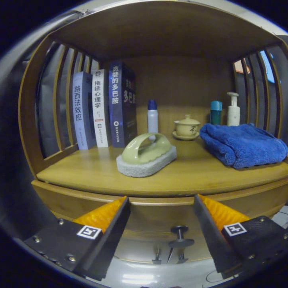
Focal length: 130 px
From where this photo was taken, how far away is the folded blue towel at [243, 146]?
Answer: roughly 173 millimeters
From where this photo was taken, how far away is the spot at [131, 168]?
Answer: roughly 187 millimeters
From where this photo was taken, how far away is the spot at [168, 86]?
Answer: roughly 422 millimeters
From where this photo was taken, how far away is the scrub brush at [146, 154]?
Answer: roughly 206 millimeters
